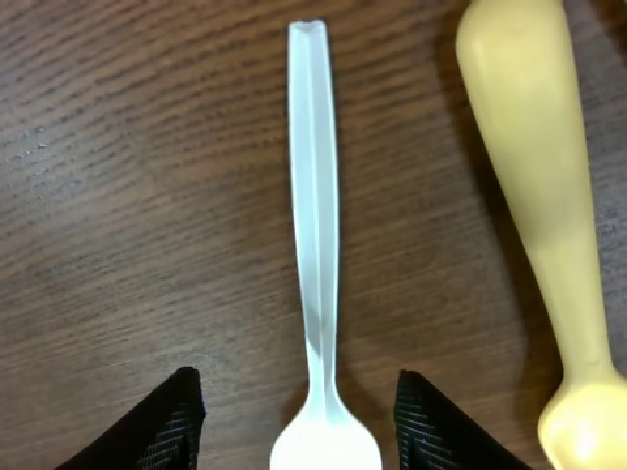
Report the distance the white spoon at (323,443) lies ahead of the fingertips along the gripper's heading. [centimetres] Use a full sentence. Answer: Projected onto the approach axis, the distance from the fingertips to the white spoon at (323,443) comes to 2.9 centimetres.
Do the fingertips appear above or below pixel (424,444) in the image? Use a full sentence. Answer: The fingertips appear above pixel (424,444) in the image.
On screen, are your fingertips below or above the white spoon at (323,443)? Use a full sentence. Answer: In the frame, the fingertips are above the white spoon at (323,443).
